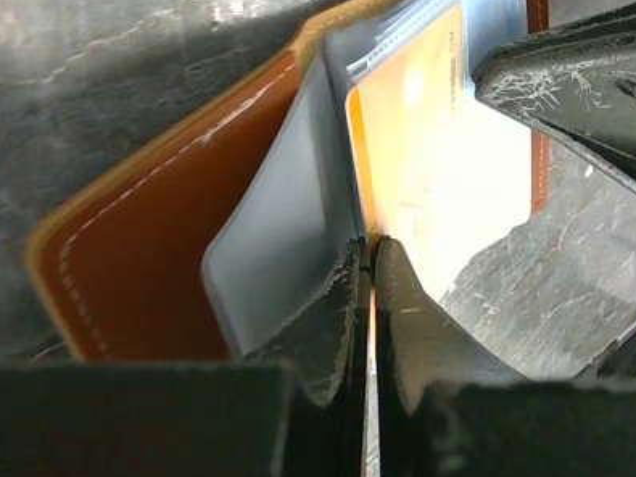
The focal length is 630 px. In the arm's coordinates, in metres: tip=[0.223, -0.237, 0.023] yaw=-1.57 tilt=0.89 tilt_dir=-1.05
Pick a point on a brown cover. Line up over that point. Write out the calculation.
Brown cover: at (111, 261)
Spot straight below the gripper: (323, 232)
Offset right in the image ≈ -0.055 m
Offset up in the image ≈ 0.023 m (measured in the arm's xy plane; from this camera angle, the point appears below the landing spot)
Image right, in the arm's axes = (cos(yaw), sin(yaw)) = (cos(-1.57), sin(-1.57)) = (0.001, -1.000)
Image up, in the arm's axes = (-sin(yaw), cos(yaw)) = (1.000, 0.001)
Move = offset right · image right + offset up · image up = -0.055 · (0.001, -1.000) + 0.023 · (1.000, 0.001) = (0.023, 0.055) m
New position = tip + move = (0.223, -0.237) + (0.023, 0.055) = (0.246, -0.182) m
Distance to move = √(0.023² + 0.055²) = 0.060 m
Already lined up (within 0.02 m)? 0.060 ≥ 0.02, so no
